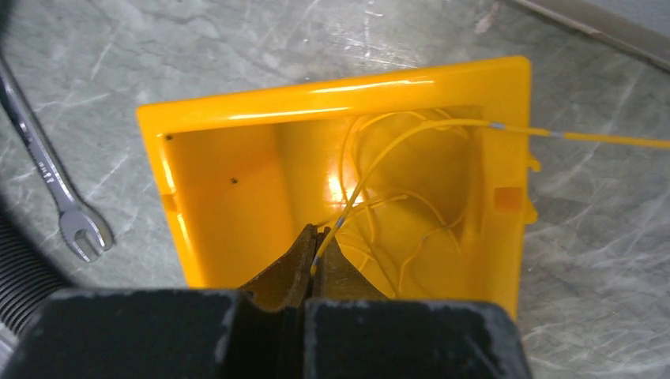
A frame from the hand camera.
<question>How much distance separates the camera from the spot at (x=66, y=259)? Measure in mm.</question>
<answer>288 mm</answer>
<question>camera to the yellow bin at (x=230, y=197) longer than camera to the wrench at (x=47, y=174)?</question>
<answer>nope</answer>
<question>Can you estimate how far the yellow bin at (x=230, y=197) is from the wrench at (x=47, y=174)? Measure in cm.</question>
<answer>20.0 cm</answer>
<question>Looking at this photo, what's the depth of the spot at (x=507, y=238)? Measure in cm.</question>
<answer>9.2 cm</answer>
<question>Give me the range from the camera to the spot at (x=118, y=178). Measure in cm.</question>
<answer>23.7 cm</answer>
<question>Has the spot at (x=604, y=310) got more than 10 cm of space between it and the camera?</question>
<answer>yep</answer>
